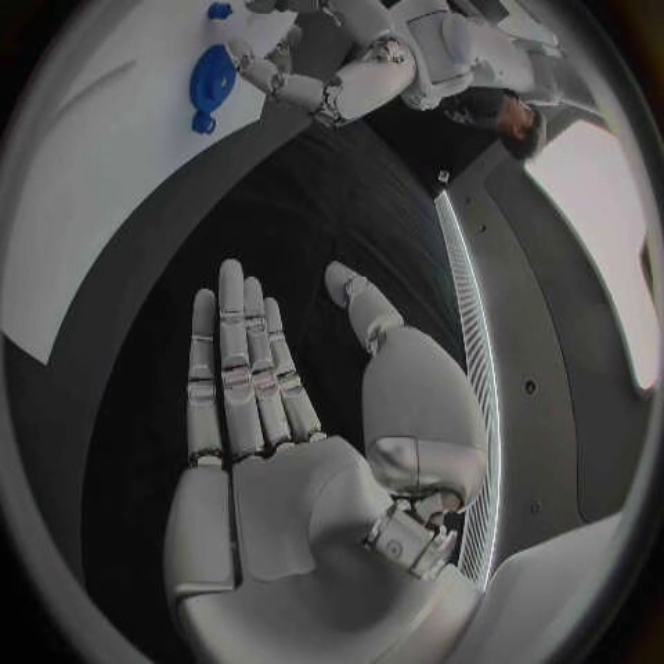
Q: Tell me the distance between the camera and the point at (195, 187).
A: 0.198 m.
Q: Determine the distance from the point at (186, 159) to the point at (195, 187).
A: 0.063 m.
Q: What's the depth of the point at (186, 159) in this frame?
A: 0.142 m.
